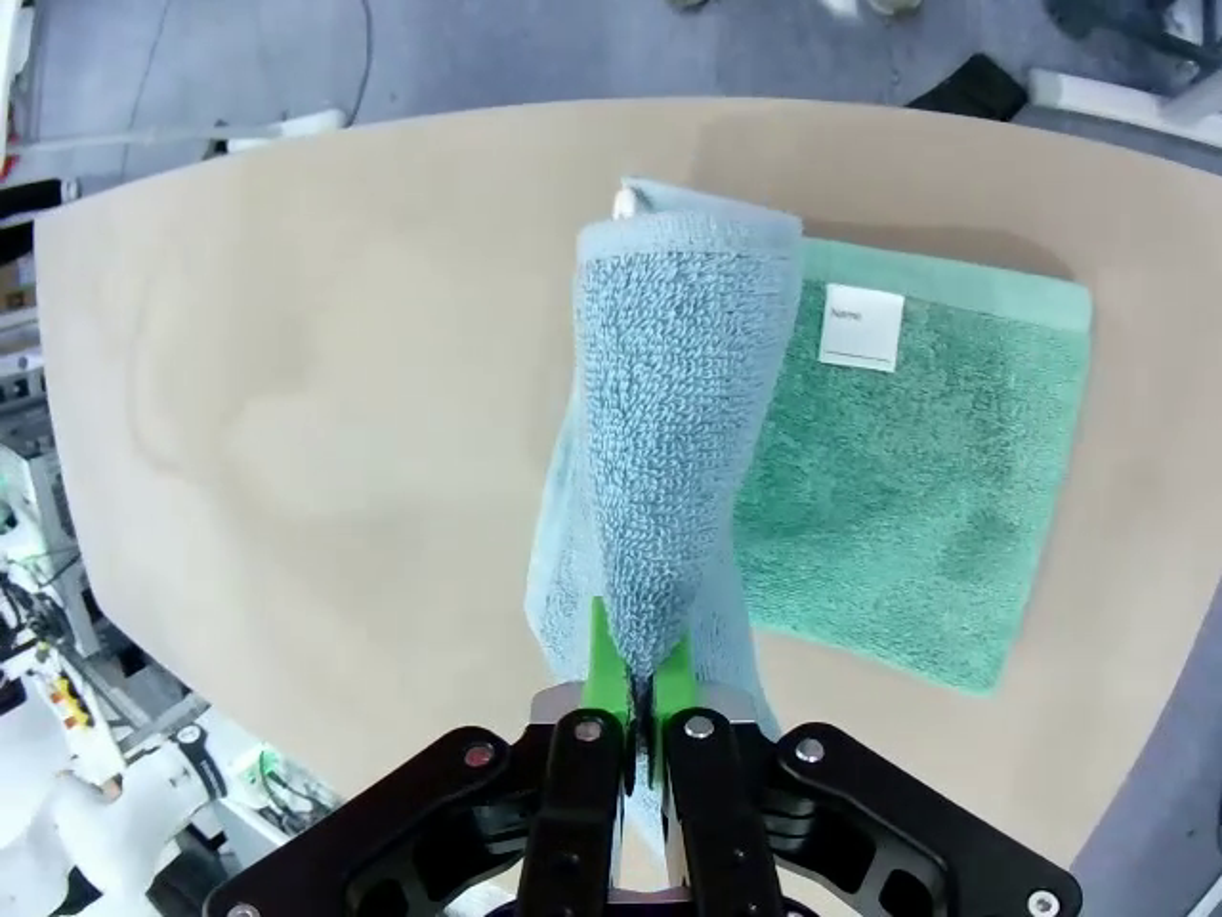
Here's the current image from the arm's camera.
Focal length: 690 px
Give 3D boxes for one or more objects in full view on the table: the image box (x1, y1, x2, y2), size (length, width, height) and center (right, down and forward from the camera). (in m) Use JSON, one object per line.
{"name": "green towel", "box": [735, 241, 1092, 693], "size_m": [0.174, 0.133, 0.032], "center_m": [0.124, 0.002, 0.275]}

